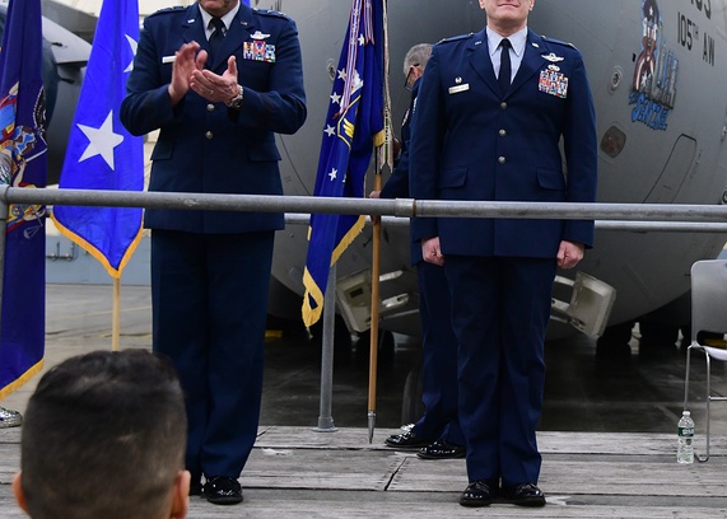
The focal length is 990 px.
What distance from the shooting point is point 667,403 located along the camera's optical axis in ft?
23.0

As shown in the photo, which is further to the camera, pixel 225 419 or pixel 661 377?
pixel 661 377

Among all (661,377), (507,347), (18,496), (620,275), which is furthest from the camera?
(661,377)

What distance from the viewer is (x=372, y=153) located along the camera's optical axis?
15.2ft

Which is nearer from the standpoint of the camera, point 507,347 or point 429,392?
point 507,347

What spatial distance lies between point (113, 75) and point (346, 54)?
2.36 metres

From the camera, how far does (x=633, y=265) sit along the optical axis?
5.94 meters

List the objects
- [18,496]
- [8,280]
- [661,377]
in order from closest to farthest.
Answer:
[18,496]
[8,280]
[661,377]

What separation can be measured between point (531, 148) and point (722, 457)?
5.22 feet

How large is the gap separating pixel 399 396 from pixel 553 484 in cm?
392

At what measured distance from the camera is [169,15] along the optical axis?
3.55 meters

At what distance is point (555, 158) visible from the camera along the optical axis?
339cm

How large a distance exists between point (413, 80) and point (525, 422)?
1818 mm

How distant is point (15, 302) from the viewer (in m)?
4.70

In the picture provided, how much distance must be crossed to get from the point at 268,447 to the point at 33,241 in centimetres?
153

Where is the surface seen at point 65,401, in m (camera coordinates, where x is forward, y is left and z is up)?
(1.25, 0.35, -0.17)

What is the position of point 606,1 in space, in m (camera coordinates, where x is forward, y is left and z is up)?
(4.53, -1.14, 1.22)

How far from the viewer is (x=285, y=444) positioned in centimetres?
412

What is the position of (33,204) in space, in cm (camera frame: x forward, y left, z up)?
(293, 93, 16)

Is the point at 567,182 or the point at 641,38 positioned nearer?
the point at 567,182

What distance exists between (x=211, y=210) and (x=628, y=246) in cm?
340

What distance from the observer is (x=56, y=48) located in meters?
7.83

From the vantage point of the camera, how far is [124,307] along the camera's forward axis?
665 inches
